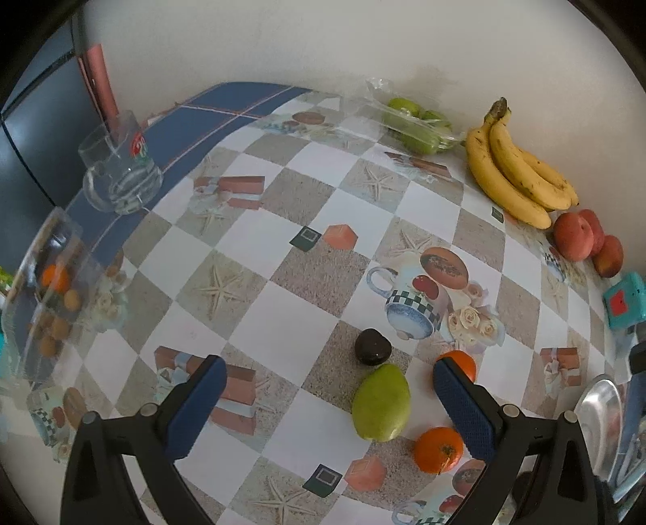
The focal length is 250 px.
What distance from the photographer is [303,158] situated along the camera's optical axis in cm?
27.2

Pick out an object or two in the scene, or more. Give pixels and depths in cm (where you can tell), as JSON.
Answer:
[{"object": "checked tablecloth", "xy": [283, 311], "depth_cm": 19.8}, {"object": "dark round fruit", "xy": [372, 346], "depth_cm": 17.0}, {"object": "green pear", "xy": [380, 402], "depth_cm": 14.0}, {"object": "glass mug", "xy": [119, 174]}, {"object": "teal box", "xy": [624, 301]}]

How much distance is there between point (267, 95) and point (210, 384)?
1.650 ft

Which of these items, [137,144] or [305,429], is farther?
[137,144]

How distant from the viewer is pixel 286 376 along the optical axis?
0.577 feet

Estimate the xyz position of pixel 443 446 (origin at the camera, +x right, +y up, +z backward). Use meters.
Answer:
(0.079, -0.111, -0.129)

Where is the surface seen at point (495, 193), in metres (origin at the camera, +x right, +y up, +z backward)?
(0.222, 0.120, -0.258)

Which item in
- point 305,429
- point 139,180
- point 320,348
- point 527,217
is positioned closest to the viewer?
point 305,429

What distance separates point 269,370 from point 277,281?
0.247 feet

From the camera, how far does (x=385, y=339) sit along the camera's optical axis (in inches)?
6.91

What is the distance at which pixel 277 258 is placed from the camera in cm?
21.8

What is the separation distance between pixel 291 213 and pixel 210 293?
110 millimetres

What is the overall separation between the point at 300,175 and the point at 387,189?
100 millimetres

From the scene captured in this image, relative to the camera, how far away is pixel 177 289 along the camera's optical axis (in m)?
0.199

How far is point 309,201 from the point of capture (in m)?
0.246

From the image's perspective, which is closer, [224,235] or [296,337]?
[296,337]

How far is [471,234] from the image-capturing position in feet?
0.791

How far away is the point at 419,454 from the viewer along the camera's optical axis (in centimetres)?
13.4
